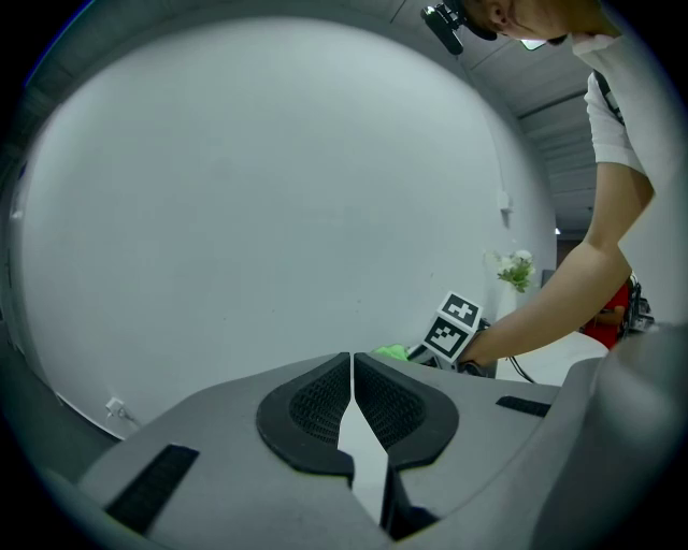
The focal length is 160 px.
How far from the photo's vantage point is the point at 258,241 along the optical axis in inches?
12.82

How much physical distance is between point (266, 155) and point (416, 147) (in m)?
0.44

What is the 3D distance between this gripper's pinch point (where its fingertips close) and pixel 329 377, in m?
0.03

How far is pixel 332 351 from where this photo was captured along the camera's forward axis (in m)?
0.39

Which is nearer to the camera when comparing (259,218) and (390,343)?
(259,218)

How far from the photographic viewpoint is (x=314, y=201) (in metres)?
0.35

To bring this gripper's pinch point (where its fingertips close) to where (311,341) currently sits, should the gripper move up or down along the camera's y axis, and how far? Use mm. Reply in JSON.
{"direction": "down", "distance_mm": 110}

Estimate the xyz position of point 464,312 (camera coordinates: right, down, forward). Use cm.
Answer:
(18.2, 5.8, 21.5)

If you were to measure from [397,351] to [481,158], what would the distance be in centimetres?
88.4

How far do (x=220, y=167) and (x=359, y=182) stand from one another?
33.8cm

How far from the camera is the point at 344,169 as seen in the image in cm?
36.2

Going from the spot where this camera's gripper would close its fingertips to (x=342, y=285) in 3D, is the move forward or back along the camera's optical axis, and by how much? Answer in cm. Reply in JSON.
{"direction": "forward", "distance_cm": 27.9}

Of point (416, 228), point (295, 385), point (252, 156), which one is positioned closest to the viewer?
point (295, 385)

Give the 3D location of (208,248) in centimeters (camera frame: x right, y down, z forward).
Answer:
(-30.8, -5.7, 29.3)

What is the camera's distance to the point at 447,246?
0.48 metres

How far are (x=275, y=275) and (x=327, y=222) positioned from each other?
0.17 meters

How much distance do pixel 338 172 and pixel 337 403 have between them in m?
0.43

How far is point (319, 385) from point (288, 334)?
0.32 meters

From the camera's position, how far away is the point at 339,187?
36.4 centimetres

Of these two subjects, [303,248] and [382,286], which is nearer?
[303,248]

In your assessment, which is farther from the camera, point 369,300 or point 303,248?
point 369,300

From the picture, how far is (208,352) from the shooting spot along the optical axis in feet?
1.00

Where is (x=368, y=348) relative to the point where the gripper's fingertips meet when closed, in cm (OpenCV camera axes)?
(5.0, 15.1, 31.2)

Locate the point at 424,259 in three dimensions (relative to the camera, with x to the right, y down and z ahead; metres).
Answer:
(0.229, -0.045, 0.456)

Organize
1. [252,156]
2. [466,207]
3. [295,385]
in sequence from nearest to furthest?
[295,385] → [252,156] → [466,207]

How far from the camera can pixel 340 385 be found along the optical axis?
88mm

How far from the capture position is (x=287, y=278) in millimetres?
351
